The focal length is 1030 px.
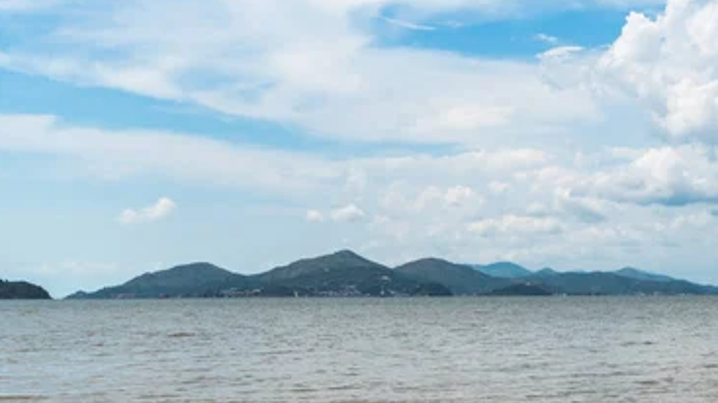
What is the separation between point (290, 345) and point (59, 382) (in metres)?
28.2

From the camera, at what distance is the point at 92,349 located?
65481 millimetres

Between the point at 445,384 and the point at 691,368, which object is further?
the point at 691,368

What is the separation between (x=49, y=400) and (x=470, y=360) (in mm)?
24025

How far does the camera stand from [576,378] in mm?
41203

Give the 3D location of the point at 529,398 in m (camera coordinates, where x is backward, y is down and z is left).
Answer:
(-34.00, 6.51, -5.62)

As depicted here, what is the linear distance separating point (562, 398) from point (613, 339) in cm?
4240

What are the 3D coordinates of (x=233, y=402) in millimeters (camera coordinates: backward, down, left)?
(-33108, 6512, 4064)

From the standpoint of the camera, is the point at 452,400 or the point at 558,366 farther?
the point at 558,366

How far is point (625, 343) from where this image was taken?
6820 centimetres

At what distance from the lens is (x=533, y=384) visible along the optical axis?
3871 cm

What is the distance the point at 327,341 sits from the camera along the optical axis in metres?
73.0

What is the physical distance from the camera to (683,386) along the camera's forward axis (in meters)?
37.6

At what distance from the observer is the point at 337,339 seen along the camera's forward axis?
251 feet

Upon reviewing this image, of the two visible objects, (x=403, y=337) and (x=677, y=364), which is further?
(x=403, y=337)

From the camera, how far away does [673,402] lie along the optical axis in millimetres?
32405

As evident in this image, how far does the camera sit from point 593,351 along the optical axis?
60036 mm

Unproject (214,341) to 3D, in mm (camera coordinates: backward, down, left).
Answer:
(-75025, 10290, 10640)

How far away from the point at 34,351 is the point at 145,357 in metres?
10.4

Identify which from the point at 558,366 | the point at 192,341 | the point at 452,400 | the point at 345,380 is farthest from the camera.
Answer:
the point at 192,341

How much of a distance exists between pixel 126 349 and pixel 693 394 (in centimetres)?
3997

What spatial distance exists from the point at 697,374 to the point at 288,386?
17.2 metres

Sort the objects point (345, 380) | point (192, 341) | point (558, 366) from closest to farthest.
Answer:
point (345, 380), point (558, 366), point (192, 341)
